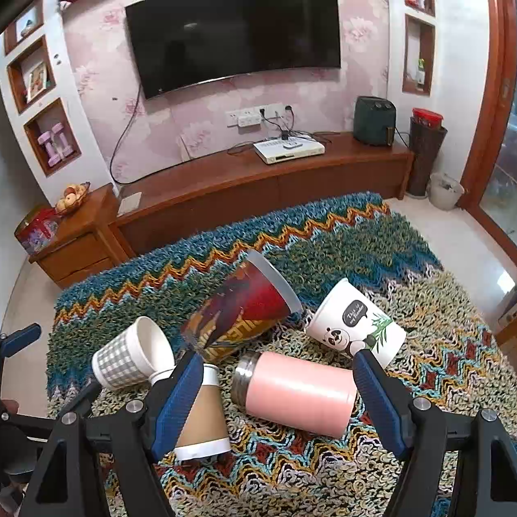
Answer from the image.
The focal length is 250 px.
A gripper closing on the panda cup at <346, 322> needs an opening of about 5.4 centimeters.
